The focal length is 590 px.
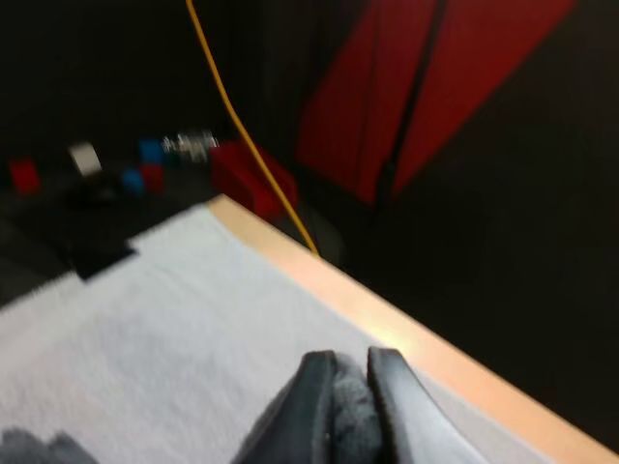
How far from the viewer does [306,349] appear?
2.027ft

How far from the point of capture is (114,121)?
3.729 feet

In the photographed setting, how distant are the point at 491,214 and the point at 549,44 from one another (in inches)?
11.24

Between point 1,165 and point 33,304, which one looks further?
point 1,165

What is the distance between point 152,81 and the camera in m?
1.153

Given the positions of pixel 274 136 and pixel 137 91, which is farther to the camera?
pixel 274 136

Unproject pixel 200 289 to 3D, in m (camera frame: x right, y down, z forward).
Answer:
(-0.128, 0.053, 0.650)

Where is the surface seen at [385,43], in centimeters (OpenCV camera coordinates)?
(13.2, -37.9, 113.3)

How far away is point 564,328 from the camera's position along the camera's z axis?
0.958 metres

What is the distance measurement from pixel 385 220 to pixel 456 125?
0.293 m

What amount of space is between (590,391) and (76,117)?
98.9 cm

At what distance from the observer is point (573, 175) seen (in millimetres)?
883

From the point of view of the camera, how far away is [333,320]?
2.145ft

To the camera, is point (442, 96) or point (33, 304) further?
point (442, 96)

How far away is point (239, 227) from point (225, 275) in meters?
0.093

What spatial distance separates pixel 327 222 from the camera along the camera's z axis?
1.404 meters

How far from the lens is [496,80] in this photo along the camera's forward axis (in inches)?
37.20

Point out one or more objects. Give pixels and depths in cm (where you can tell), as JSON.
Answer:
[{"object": "lifted towel", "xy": [350, 425]}, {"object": "counter", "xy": [387, 320], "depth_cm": 67.2}]
